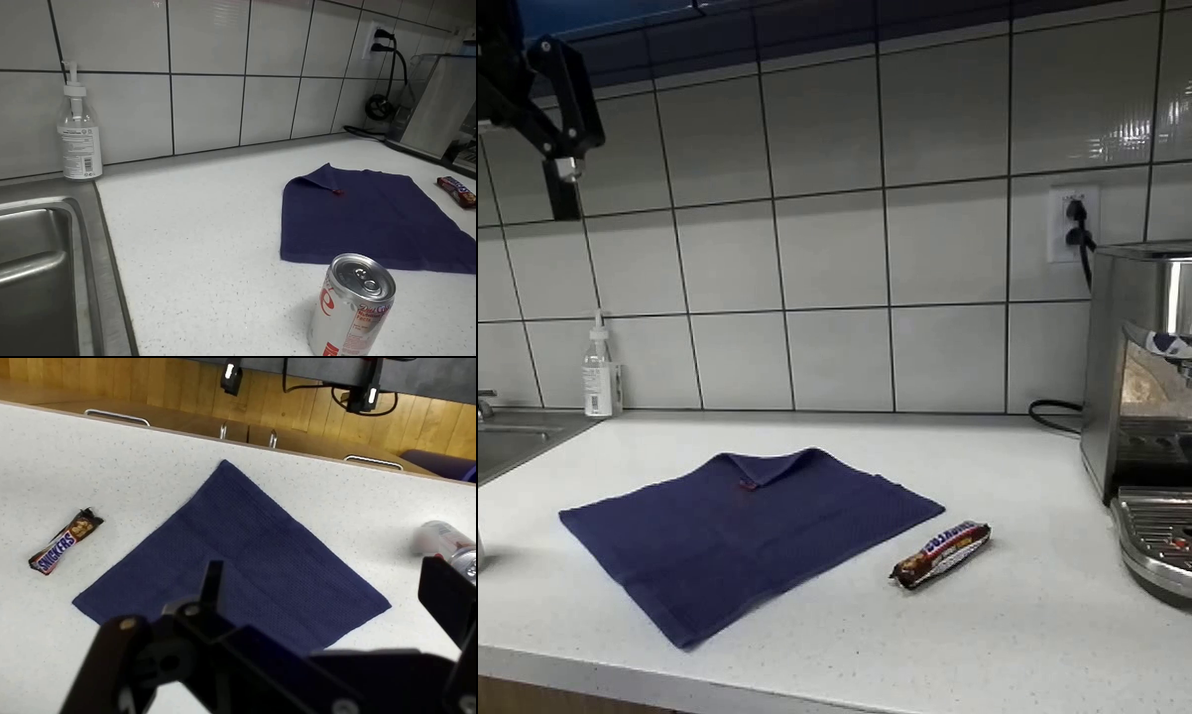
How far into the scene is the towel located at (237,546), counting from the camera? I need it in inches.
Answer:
approximately 20.7 inches
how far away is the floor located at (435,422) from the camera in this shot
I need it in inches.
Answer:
approximately 53.7 inches
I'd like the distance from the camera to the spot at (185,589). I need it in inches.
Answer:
approximately 21.8 inches
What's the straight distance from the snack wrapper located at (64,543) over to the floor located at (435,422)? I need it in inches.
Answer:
approximately 54.6 inches
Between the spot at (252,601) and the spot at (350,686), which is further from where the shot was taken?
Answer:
the spot at (252,601)
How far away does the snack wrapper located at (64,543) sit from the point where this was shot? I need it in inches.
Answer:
approximately 19.7 inches
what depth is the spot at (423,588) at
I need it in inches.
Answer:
approximately 6.1 inches
